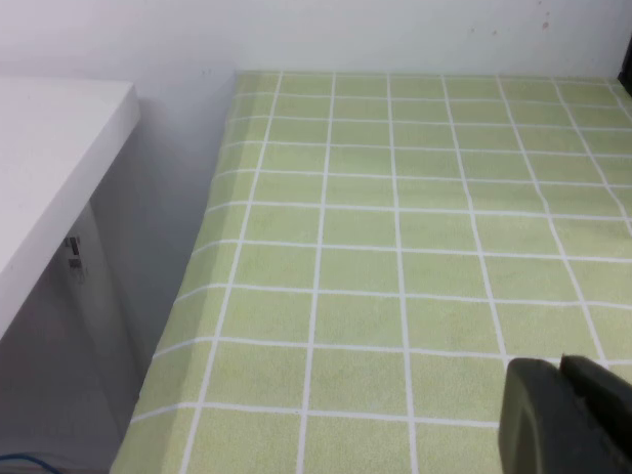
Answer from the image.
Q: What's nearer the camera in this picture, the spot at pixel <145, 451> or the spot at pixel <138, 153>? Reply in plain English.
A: the spot at pixel <145, 451>
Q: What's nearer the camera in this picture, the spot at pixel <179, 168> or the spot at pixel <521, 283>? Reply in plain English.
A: the spot at pixel <521, 283>
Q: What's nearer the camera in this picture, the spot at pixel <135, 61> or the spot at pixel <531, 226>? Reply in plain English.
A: the spot at pixel <531, 226>
